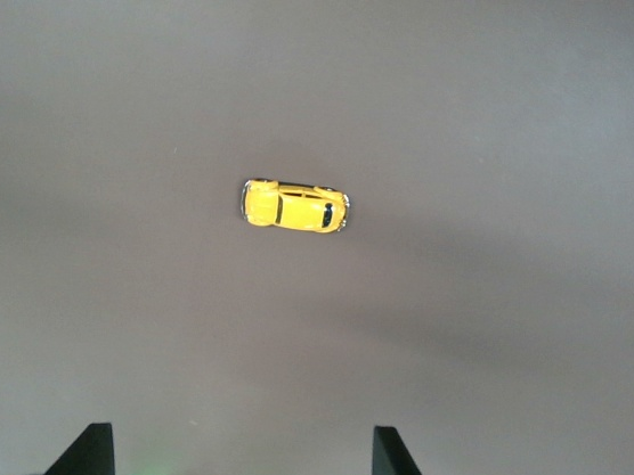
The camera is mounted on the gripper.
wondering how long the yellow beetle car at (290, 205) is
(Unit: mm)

approximately 110 mm

